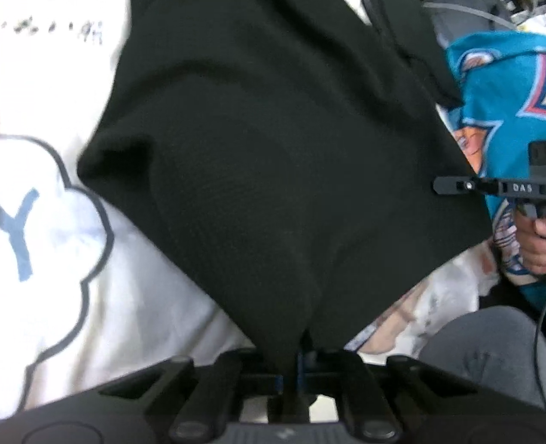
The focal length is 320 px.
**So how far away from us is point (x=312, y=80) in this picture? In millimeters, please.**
242 mm

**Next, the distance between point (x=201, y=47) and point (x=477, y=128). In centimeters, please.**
57.5 cm

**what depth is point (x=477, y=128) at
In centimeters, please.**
52.4 cm

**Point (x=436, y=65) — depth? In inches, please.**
18.5 in

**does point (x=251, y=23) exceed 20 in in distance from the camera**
no

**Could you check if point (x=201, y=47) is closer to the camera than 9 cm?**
no

